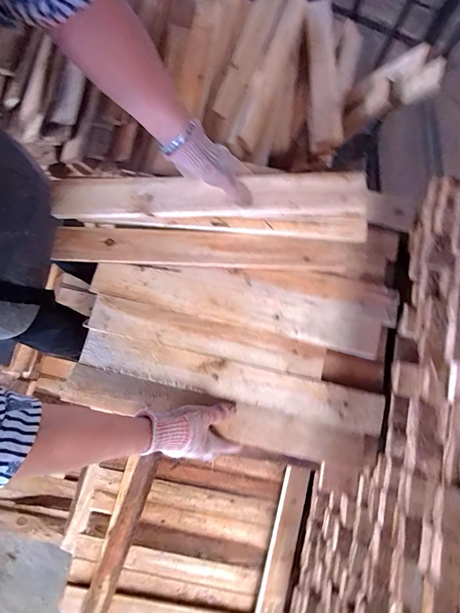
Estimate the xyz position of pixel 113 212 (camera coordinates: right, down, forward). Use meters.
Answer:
(-0.190, -0.154, 0.523)

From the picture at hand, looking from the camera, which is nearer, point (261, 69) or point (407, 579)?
point (407, 579)

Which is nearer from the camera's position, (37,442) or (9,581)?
(37,442)

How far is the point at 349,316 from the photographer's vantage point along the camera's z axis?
1.822 ft

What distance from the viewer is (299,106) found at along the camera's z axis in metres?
0.838

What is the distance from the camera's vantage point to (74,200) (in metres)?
0.524

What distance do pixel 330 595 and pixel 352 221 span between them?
0.680m

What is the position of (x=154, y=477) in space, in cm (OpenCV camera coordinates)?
(-18.5, 42.2, 79.3)

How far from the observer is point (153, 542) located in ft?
2.558

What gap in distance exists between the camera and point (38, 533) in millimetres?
974

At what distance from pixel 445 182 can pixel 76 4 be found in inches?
21.13

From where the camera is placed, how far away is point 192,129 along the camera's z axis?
1.472ft

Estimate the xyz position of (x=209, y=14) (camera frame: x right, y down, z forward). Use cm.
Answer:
(-5.3, -75.1, 82.7)

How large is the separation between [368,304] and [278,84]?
2.144ft

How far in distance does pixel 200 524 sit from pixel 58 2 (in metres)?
0.964

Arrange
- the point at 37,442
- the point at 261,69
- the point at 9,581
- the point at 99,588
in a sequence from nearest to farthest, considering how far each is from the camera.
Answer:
the point at 37,442 → the point at 99,588 → the point at 261,69 → the point at 9,581

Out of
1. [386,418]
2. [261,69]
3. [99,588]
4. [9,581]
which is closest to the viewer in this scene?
[386,418]

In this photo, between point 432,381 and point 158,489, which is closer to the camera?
point 432,381

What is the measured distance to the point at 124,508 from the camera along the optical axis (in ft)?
2.473

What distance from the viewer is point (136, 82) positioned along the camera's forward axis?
0.390 m

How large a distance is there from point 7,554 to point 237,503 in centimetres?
210.3

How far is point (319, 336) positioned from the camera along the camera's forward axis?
1.791 ft

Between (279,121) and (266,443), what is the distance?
76.2cm
